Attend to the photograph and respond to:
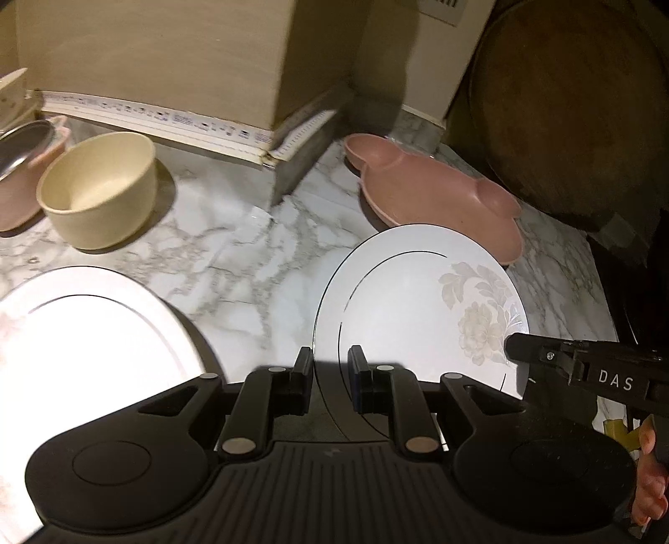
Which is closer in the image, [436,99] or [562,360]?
[562,360]

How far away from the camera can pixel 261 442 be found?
0.201 feet

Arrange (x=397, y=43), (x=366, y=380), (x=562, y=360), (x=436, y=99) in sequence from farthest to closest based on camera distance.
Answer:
1. (x=436, y=99)
2. (x=397, y=43)
3. (x=562, y=360)
4. (x=366, y=380)

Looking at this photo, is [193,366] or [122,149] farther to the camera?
[122,149]

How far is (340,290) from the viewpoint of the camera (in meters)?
0.170

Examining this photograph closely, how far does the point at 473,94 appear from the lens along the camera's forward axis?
34.5 cm

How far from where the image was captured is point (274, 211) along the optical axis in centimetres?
28.4

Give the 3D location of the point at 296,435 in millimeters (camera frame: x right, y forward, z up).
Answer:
(-21, 175, -97)

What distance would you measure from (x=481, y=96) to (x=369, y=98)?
0.162 metres

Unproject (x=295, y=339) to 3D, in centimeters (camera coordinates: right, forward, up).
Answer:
(-2.5, 21.5, -4.3)

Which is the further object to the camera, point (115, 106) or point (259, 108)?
point (115, 106)

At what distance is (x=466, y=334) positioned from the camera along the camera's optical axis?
187 millimetres

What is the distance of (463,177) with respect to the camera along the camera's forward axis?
0.361m

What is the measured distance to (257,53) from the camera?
0.181 metres

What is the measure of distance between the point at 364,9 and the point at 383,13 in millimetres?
43

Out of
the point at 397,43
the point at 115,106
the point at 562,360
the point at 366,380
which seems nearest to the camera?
the point at 366,380

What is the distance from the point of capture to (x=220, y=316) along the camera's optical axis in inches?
8.32

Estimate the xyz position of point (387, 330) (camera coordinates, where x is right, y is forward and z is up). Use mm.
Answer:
(32, 175, -30)

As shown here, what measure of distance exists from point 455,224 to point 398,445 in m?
0.324

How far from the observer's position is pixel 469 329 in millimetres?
188

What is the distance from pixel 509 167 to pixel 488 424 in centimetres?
47.0

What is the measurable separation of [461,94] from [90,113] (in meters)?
0.498

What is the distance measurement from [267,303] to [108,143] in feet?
0.725
